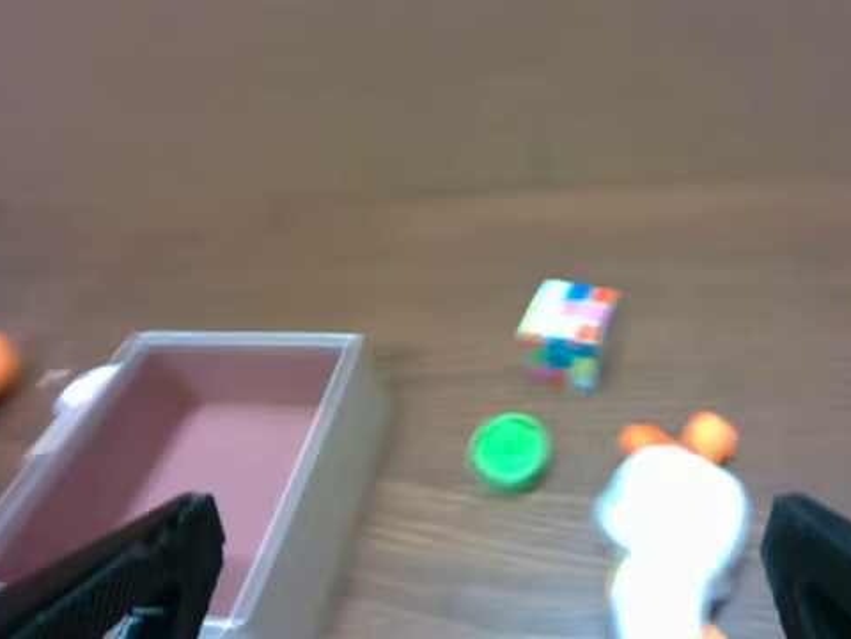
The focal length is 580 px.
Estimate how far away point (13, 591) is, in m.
0.062
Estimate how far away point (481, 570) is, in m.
0.365
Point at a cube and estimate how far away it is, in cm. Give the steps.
Location: (562, 331)
Opposite edges: (553, 381), (575, 283)
Span in the image = √((575 - 553)² + (381 - 283)²) = 100 px
True span ≈ 7.9 cm
Depth = focal length · true span / span in the image = 580 · 7.9 / 100 = 45.8 cm
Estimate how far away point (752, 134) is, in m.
0.564
